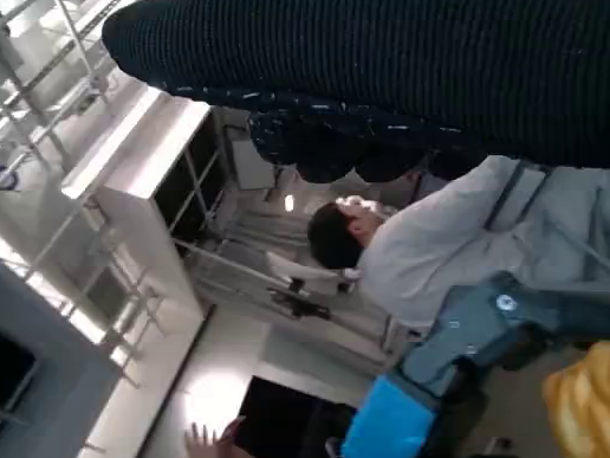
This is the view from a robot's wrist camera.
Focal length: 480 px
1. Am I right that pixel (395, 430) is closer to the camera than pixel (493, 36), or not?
No.
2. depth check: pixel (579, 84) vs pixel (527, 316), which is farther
pixel (527, 316)
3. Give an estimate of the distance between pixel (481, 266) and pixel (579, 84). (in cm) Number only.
106.2
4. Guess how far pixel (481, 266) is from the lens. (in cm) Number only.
106.6
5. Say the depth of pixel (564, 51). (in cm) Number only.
7.3
